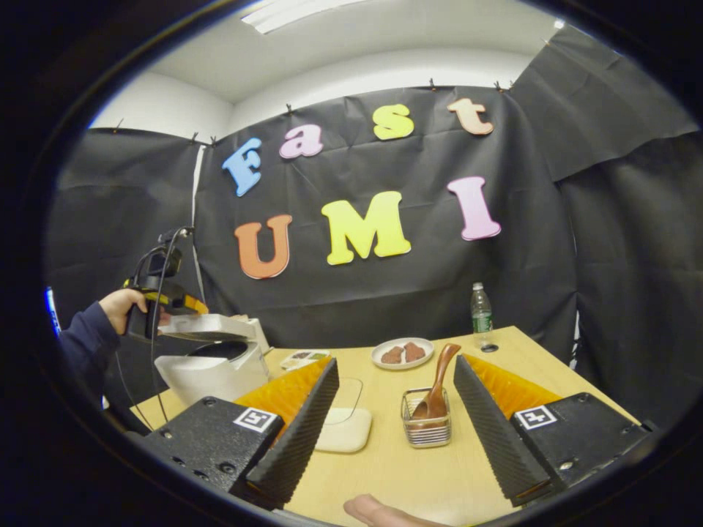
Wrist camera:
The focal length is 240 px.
Please determine whether the spot at column 283, row 211 is closer to the camera than the spot at column 552, row 298. Reply YES or NO.

NO

Please determine whether the spot at column 354, row 123 is closer to the camera than the spot at column 561, row 250. Reply YES or NO.

NO

Give the depth of the spot at column 447, row 143 relative to the camera. Measure in millimetres.

900

What depth does the camera see the spot at column 523, row 224 at? Measure in millimetres.

792

